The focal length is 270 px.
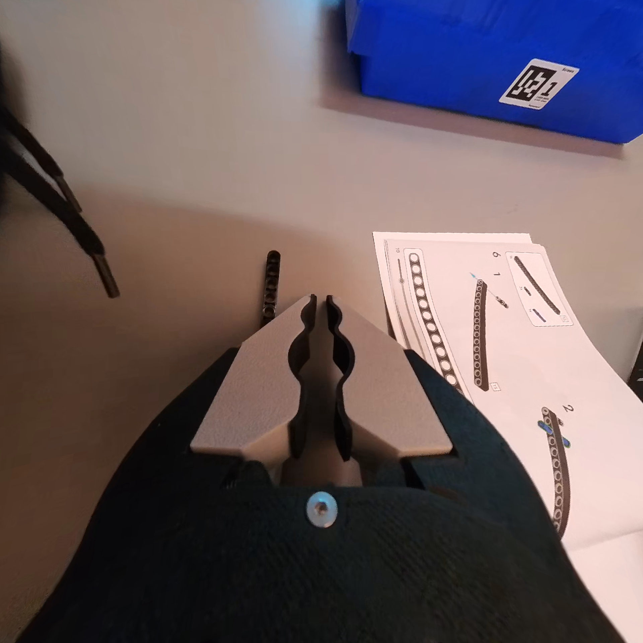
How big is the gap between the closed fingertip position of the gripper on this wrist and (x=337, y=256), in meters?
0.031

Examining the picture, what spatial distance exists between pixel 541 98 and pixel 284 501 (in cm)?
31.9

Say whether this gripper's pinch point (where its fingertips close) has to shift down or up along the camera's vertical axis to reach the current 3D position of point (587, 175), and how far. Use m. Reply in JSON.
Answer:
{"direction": "up", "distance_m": 0.112}

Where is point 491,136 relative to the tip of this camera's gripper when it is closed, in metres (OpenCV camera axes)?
(0.142, -0.141, 0.073)

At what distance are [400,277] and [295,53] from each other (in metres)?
0.196

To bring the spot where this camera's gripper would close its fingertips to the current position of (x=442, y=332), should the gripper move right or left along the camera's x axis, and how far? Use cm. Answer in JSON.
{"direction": "right", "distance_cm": 7.1}

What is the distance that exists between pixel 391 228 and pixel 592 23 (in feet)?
0.550

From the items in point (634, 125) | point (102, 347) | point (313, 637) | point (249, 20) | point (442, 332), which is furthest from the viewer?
point (634, 125)

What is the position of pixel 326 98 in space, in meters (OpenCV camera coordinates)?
(0.003, -0.167, 0.202)

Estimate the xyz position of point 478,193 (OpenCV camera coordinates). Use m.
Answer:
(0.119, -0.097, 0.205)

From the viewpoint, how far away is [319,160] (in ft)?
0.605

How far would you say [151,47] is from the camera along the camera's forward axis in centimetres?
18.3

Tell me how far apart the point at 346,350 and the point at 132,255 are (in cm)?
12.7

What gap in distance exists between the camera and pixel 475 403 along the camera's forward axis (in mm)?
137

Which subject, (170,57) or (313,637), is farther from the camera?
(170,57)

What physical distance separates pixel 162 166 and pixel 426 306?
180 mm

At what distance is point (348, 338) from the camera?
0.325 feet

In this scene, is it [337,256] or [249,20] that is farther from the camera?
[249,20]

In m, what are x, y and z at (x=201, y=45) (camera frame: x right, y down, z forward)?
(-0.086, -0.197, 0.192)

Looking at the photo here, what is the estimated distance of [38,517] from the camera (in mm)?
107

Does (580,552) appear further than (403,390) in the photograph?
Yes

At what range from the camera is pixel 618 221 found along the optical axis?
0.226m

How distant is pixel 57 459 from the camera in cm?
11.4

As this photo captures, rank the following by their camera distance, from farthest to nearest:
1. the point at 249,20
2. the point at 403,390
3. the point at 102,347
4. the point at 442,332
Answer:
the point at 249,20 → the point at 442,332 → the point at 102,347 → the point at 403,390

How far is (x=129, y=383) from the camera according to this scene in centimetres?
12.6

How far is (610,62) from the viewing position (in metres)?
0.185

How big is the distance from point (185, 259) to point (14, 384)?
0.091 m
